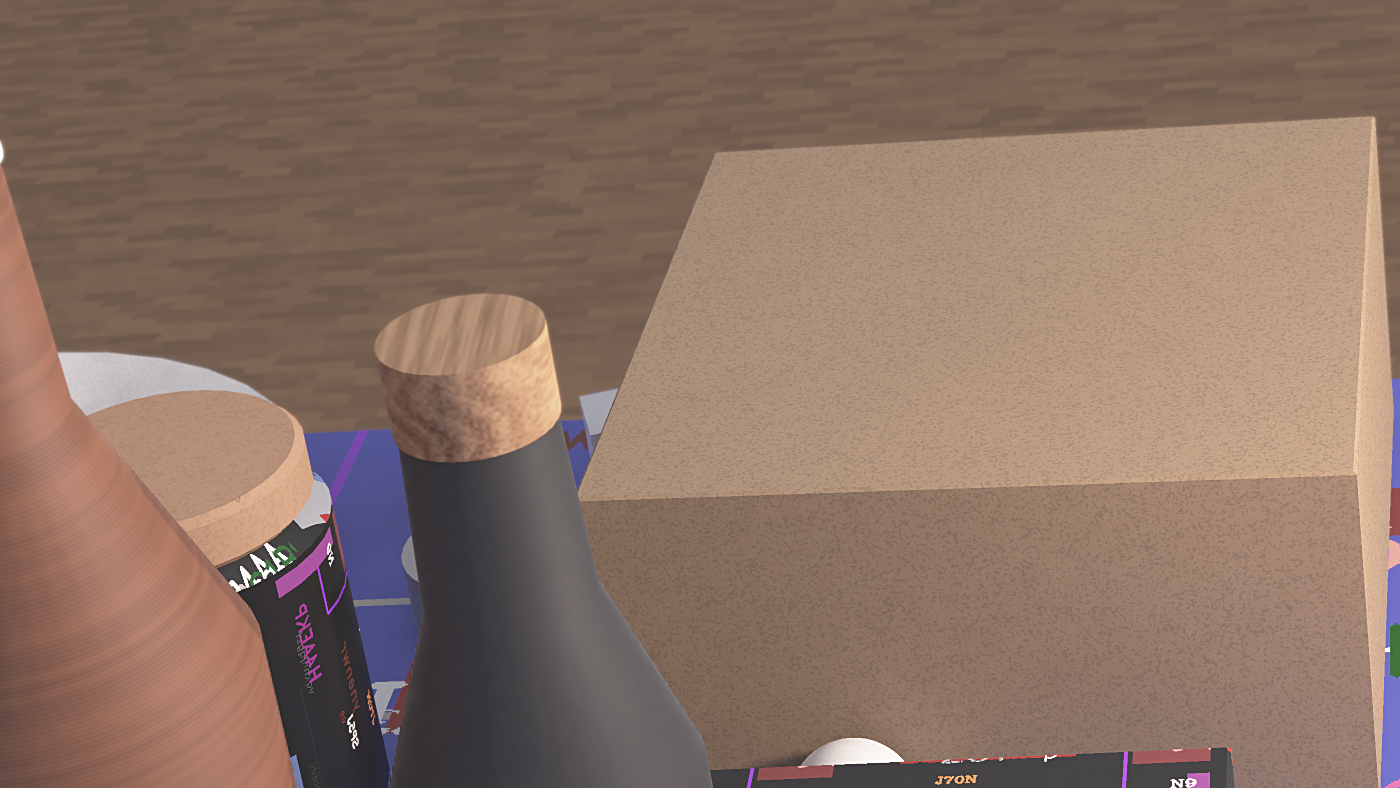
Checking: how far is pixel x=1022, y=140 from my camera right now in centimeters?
~101.4 centimeters
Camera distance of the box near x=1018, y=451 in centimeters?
~86.2 centimeters
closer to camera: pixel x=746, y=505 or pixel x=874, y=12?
Pixel x=746, y=505
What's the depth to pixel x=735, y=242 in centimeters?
~98.3 centimeters
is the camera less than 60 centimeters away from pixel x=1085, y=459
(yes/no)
No
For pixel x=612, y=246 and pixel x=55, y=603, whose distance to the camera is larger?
Pixel x=612, y=246
